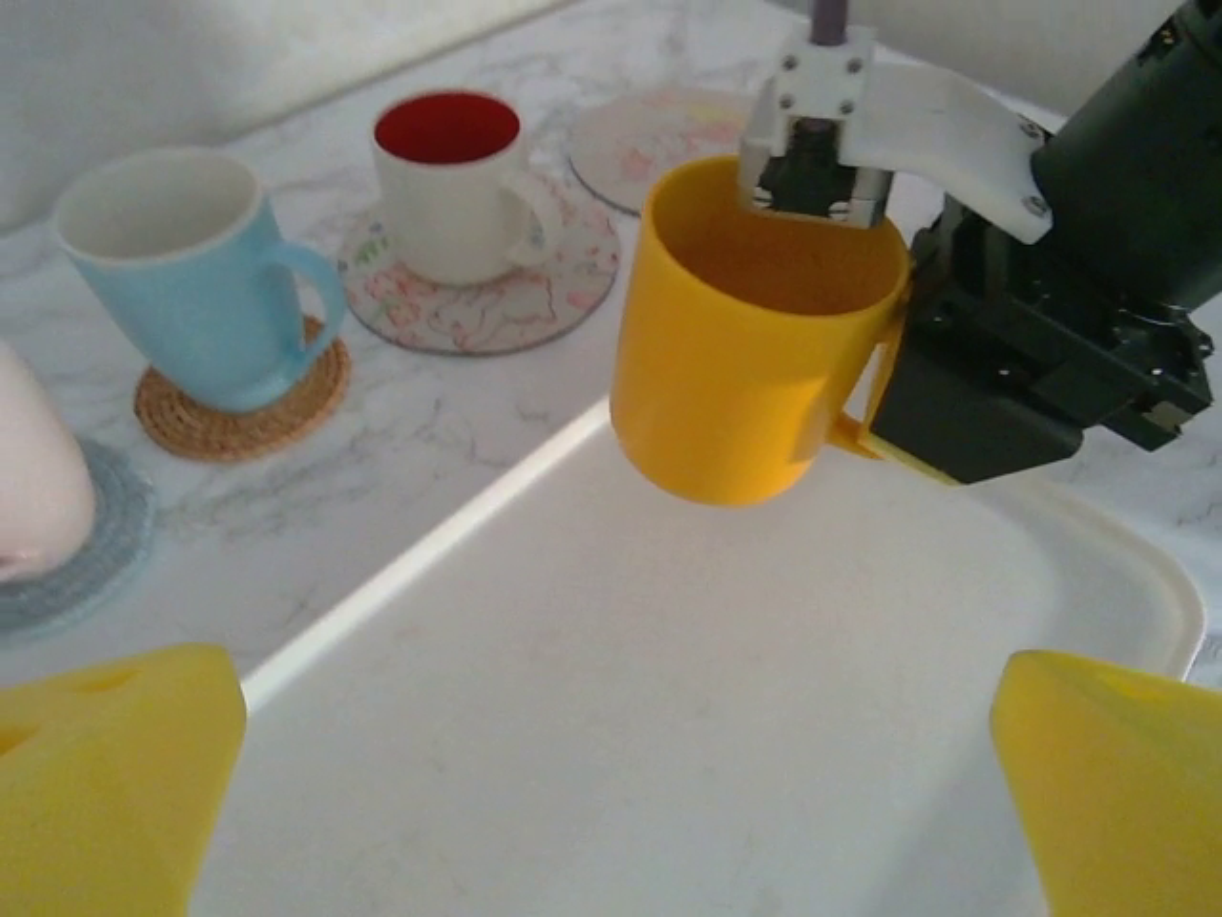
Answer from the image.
- Would a ruler show the light blue cup as wider than 16 cm?
- No.
- How do the tray and the light blue cup compare, which is closer to the camera?
- The tray.
